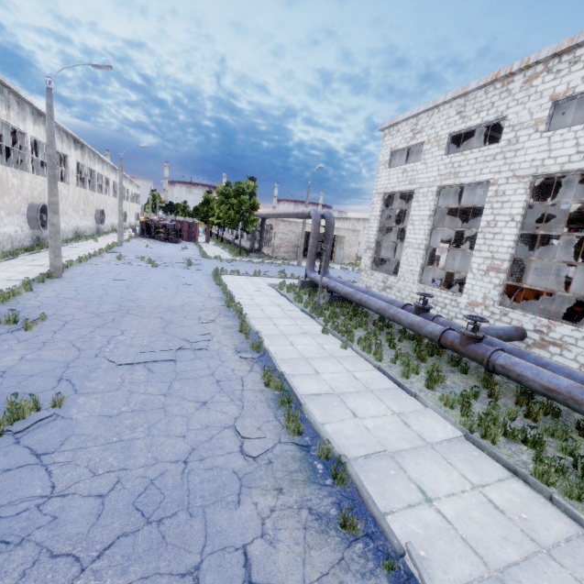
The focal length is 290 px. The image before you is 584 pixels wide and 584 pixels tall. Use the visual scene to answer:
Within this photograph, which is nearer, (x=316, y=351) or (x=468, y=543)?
(x=468, y=543)

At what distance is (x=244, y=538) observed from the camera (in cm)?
362

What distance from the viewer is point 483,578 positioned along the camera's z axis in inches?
138

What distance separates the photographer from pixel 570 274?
175 feet

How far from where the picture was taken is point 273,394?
269 inches

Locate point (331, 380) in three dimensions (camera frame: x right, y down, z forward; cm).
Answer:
(106, 236, 786)

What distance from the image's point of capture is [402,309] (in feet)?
40.7

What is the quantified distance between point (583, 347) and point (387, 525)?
32.9ft

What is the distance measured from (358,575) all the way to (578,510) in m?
4.01

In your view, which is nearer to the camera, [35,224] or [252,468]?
[252,468]

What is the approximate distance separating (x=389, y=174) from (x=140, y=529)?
2014 cm

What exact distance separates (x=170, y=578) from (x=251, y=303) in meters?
11.8

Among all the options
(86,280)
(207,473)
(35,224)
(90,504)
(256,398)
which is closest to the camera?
(90,504)

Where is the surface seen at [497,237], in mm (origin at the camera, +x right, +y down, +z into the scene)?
(8579, -2259, 12230)

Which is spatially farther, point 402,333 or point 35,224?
point 35,224

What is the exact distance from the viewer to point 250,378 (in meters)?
7.43

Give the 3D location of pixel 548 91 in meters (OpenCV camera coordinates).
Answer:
(9.41, -7.36, 10.72)

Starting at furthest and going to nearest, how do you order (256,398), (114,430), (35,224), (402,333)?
(35,224), (402,333), (256,398), (114,430)

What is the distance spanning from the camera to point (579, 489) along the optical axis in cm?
479

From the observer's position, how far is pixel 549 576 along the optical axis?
3624 mm

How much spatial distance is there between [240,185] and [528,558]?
34173 mm

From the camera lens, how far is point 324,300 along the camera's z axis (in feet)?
56.9

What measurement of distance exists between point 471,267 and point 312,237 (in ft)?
30.0
